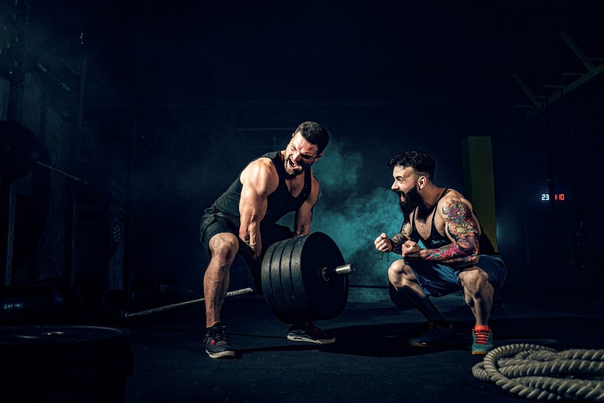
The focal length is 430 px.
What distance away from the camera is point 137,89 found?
5035 millimetres

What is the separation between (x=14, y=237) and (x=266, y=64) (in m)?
3.07

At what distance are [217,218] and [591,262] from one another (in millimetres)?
8240

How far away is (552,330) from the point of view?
2.71m

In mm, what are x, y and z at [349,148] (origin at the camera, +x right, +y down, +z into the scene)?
(896, -1004, 8117)

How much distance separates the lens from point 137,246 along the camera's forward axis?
717cm

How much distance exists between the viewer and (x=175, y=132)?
7488mm

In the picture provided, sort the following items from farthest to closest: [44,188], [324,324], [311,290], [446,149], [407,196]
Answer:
1. [446,149]
2. [44,188]
3. [324,324]
4. [407,196]
5. [311,290]

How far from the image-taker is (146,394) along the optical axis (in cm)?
136

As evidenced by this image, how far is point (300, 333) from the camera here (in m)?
2.42

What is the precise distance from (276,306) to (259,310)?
8.80 feet

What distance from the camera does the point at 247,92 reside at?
211 inches

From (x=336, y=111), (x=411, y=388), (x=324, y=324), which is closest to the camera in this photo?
(x=411, y=388)

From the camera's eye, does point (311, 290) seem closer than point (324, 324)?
Yes

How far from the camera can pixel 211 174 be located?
8211mm

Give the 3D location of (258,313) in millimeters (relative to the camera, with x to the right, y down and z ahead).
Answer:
(-431, 1099, 4227)

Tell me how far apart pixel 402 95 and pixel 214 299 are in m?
4.10

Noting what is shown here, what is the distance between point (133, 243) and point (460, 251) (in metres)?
6.23

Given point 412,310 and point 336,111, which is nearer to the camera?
point 412,310

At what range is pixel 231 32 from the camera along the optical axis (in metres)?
4.26

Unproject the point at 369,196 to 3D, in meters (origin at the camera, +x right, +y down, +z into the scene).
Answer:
(1.28, -0.09, 8.16)

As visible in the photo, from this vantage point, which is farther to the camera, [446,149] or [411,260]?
[446,149]

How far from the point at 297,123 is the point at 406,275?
4.72 metres
